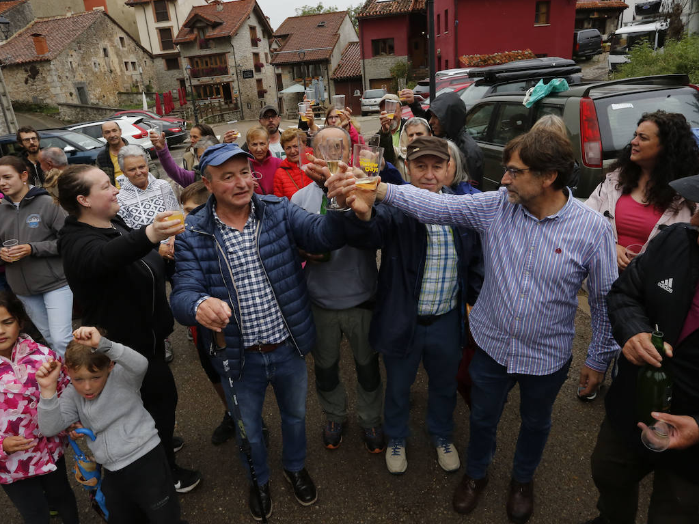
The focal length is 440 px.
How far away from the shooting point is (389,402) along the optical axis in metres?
2.97

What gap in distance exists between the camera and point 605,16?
33.8 metres

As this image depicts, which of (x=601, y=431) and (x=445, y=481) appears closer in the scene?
(x=601, y=431)

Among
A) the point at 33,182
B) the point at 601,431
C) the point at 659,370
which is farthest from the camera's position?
the point at 33,182

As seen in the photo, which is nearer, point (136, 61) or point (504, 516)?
point (504, 516)

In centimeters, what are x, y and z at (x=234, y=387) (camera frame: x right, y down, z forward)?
(-67, 72, 257)

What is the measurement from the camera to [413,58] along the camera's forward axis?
108 feet

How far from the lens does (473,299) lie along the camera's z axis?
9.17 feet

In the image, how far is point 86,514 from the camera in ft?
9.33

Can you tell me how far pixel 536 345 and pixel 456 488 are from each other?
1.13 meters

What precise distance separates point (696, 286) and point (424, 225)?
1225 millimetres

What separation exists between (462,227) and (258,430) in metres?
1.69

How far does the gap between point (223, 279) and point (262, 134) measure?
7.91ft

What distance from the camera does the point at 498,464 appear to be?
3018mm

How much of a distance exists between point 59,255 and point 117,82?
111ft

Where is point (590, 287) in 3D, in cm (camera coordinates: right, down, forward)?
(120, 13, 226)

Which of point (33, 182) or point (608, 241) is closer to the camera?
point (608, 241)

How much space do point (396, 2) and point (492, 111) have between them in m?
30.3

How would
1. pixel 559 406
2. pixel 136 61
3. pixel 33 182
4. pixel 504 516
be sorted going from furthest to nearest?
pixel 136 61, pixel 33 182, pixel 559 406, pixel 504 516

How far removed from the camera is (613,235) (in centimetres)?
216

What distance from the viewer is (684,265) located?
1.80 meters

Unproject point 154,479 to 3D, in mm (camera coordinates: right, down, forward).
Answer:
(-998, 1107, 2272)

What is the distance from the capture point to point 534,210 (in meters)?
2.20
